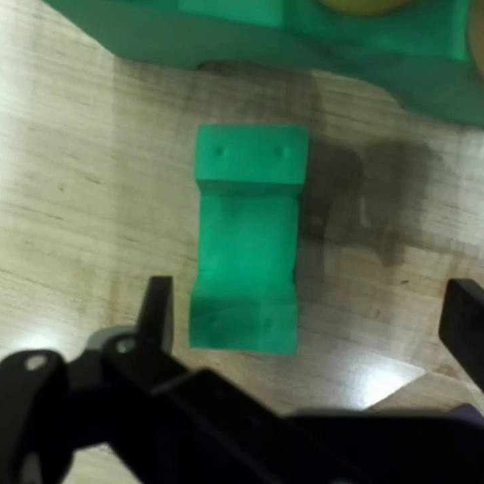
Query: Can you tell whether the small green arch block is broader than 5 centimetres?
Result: no
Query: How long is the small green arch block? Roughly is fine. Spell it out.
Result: eight centimetres
